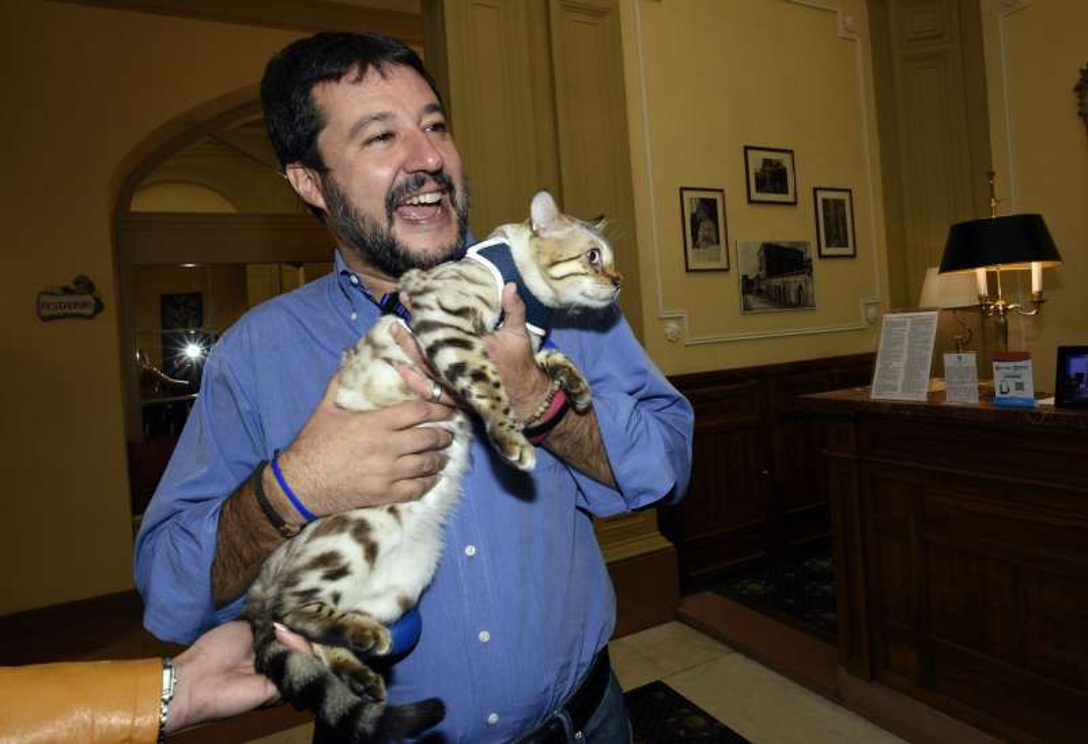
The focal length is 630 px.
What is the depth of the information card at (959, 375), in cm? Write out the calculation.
Edge pixels: (959, 352), (963, 404)
Physical size ≈ 20.1 cm
Size in the image = √((963 − 959)² + (404 − 352)²) = 52 px
Depth = focal length × physical size ÷ size in the image = 630 × 20.1 ÷ 52 = 243.5 cm
